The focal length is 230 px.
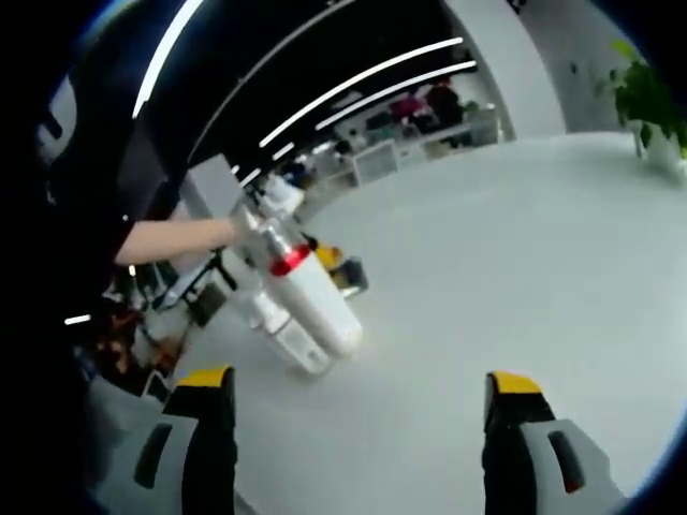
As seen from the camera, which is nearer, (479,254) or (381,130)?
(479,254)

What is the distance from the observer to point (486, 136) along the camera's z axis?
1.532 meters

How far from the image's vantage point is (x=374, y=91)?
3710 millimetres

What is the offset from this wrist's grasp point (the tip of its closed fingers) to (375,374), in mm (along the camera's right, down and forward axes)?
(6, 47, 75)

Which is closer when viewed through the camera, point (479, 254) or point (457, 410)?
point (457, 410)

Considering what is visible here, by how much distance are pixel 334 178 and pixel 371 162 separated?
0.947 m

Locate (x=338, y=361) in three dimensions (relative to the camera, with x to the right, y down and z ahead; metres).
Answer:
(-0.021, 0.103, 0.240)

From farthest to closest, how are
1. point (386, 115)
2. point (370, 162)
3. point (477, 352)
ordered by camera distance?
point (386, 115), point (370, 162), point (477, 352)

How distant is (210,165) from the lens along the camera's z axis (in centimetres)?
368.2

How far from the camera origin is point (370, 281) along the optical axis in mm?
343

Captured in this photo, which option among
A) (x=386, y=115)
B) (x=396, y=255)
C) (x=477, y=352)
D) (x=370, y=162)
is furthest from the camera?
(x=386, y=115)

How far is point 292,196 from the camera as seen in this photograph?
39.1cm

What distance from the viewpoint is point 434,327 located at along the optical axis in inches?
8.55

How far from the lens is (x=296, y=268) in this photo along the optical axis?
18.9 cm

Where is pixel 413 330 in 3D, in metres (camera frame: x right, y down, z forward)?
(0.059, 0.065, 0.226)

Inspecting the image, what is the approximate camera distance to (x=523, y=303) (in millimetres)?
178

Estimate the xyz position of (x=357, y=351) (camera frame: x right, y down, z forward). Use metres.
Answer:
(0.001, 0.091, 0.240)

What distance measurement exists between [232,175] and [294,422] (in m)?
5.113

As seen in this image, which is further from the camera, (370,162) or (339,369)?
(370,162)

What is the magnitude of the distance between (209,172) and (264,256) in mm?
4953

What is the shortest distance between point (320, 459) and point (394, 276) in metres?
0.254

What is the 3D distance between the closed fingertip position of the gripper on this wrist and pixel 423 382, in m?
0.077

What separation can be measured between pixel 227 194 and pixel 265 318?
188.79 inches

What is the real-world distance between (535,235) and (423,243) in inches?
7.16

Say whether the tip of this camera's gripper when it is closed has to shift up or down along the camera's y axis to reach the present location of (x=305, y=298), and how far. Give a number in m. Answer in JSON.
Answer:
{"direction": "up", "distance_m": 0.029}

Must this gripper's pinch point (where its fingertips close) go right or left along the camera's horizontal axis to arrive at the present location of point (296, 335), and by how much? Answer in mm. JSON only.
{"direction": "left", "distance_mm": 68}

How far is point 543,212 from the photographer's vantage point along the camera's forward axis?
0.855 feet
